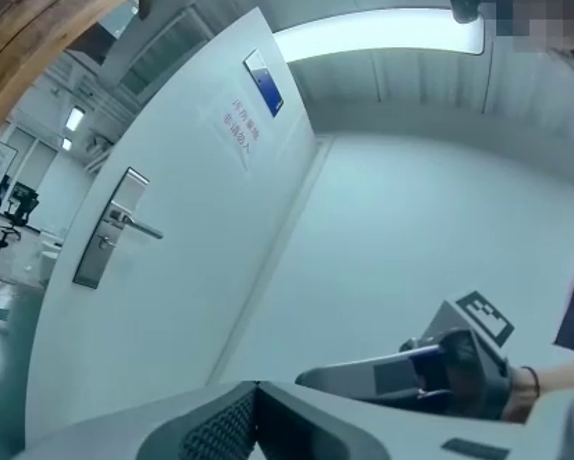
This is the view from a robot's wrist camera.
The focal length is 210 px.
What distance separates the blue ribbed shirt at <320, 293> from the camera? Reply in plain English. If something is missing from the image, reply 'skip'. skip
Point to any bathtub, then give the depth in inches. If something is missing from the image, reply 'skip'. skip
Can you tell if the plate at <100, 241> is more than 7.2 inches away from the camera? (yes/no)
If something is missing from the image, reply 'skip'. yes
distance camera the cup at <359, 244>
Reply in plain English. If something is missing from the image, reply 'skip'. skip
